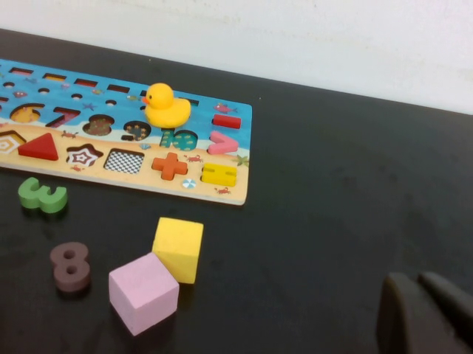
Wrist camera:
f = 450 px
far object the pink cube located at (143, 290) vs the board located at (87, 117): The board
the pink cube located at (143, 290) width estimate: 43mm
the red triangle located at (41, 147) depth (from camera): 397mm
